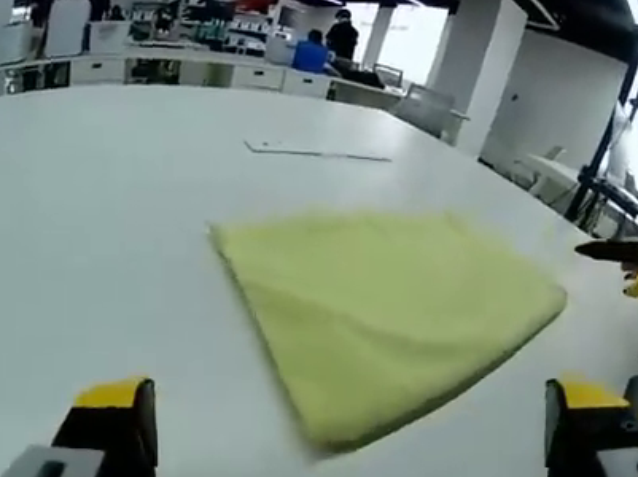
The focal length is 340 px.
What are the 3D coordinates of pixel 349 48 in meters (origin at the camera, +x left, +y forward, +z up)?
(-0.356, 3.934, 2.520)

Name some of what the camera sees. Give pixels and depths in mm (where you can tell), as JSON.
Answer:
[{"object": "folded yellow garment", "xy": [382, 315], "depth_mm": 251}, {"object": "white table", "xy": [29, 252]}]

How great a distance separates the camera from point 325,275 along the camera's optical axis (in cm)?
27.9

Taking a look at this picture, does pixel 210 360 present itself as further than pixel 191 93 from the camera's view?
No

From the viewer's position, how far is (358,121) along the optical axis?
0.93 m

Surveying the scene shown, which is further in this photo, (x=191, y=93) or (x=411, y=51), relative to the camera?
(x=411, y=51)

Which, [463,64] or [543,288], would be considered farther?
[463,64]

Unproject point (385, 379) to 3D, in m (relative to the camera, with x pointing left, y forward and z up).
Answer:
(-0.042, 0.200, -0.091)

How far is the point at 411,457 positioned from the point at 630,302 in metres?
0.54

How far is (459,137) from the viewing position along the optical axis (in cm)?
377.6

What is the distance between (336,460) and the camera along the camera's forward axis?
0.15 meters

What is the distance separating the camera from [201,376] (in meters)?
0.17

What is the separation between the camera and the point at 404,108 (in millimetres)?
2760

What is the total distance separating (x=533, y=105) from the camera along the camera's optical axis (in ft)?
12.77

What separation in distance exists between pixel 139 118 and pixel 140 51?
198.3 centimetres

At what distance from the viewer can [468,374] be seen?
0.699ft

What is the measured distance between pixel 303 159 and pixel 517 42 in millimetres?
4638

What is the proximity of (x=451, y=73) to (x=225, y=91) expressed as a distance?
380.4cm
